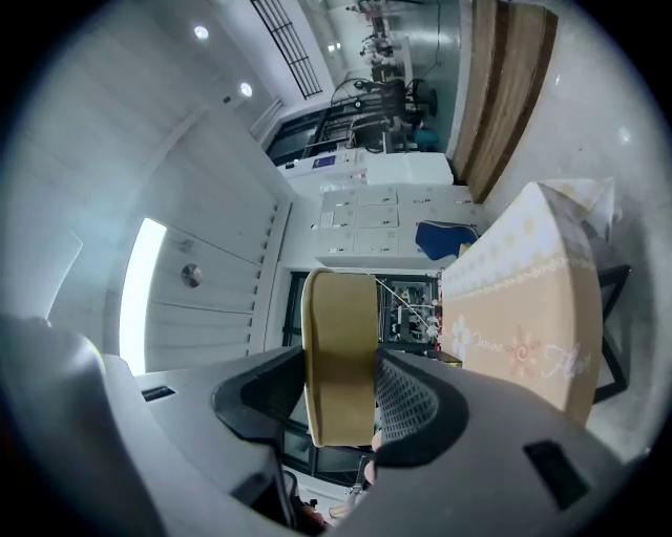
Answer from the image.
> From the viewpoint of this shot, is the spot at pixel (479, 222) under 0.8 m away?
no
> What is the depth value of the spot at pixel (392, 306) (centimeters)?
around 236.9 cm
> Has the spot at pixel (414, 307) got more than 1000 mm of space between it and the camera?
yes
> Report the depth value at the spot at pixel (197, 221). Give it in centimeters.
around 156.7 cm
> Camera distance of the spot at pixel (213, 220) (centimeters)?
around 178.6 cm
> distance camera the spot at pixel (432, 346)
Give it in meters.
around 2.035 m
